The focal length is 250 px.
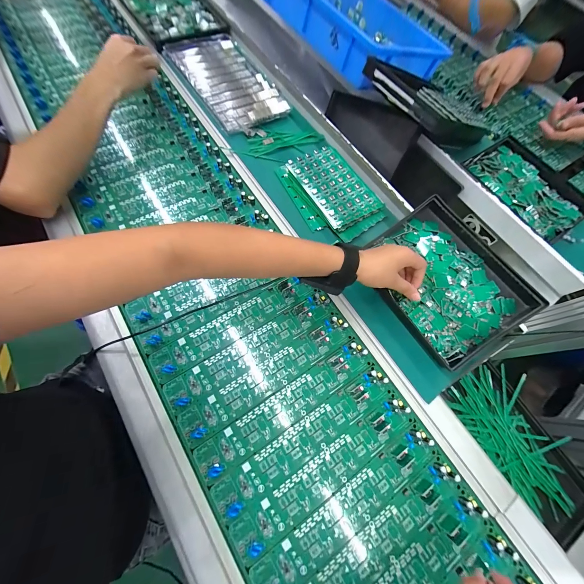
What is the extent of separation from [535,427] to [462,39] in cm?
104.9

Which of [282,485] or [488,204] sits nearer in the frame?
[282,485]

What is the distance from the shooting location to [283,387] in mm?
367

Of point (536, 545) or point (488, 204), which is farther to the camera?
point (488, 204)

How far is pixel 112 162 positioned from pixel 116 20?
508 mm

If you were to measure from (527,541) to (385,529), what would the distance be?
0.593ft

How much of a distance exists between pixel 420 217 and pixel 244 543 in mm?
527

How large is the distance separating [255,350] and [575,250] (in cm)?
64.6

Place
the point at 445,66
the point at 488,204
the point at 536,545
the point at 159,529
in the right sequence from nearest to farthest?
1. the point at 536,545
2. the point at 159,529
3. the point at 488,204
4. the point at 445,66

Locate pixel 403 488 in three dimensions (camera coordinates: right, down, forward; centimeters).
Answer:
(14.8, 26.1, 33.3)

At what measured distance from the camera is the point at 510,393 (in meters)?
0.481

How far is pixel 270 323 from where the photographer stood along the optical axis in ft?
1.308

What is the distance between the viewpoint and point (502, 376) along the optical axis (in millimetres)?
480

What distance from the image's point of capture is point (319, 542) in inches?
12.04

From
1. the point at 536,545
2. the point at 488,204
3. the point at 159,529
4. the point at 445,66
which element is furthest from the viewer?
the point at 445,66

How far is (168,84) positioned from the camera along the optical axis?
0.570 metres

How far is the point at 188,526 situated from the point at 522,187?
0.778 meters

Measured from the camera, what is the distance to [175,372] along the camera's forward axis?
36.2 cm

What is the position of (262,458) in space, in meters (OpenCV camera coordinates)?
(-0.039, 0.221, 0.332)

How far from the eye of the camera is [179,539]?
286mm

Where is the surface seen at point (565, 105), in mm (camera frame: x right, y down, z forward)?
(608, -414, 559)

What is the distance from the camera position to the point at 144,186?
47.5 cm

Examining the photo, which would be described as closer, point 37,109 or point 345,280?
point 345,280
